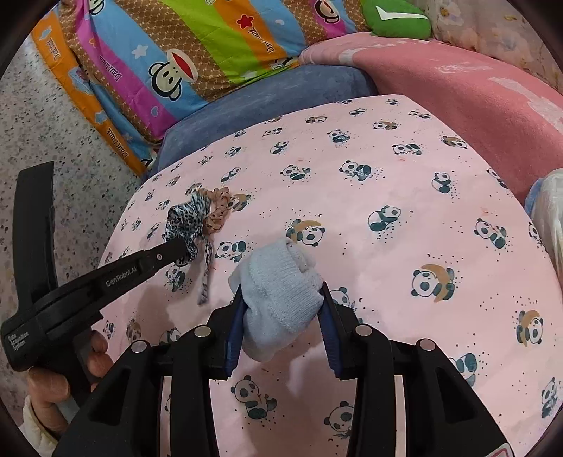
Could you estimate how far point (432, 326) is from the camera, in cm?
10.9 cm.
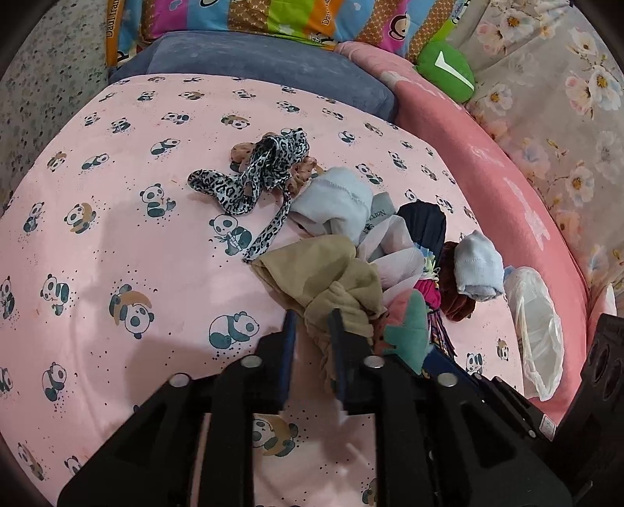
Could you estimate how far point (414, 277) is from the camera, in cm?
15.0 cm.
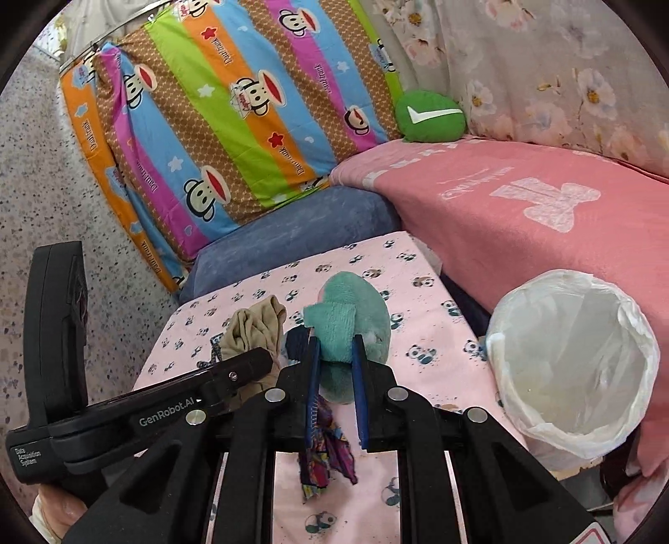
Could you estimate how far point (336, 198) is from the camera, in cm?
94.3 cm.
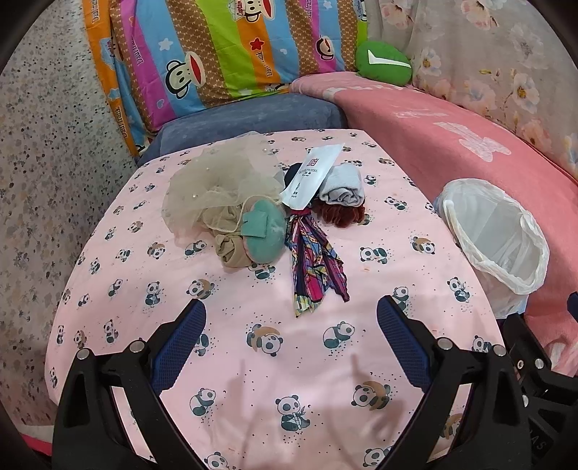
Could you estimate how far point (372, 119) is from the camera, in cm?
62.8 cm.
